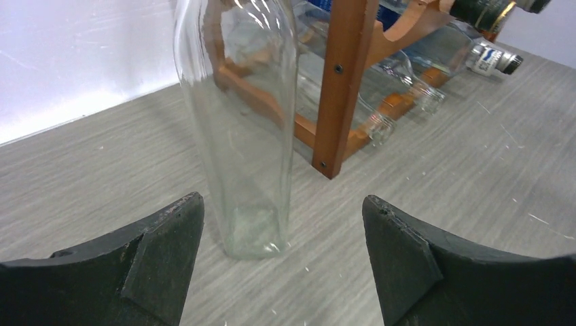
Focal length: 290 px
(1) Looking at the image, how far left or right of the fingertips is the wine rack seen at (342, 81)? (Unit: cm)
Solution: 4.5 cm right
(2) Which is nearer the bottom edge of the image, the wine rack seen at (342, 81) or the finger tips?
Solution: the finger tips
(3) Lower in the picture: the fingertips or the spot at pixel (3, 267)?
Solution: the spot at pixel (3, 267)
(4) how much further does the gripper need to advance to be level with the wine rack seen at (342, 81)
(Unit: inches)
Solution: around 4.6 in
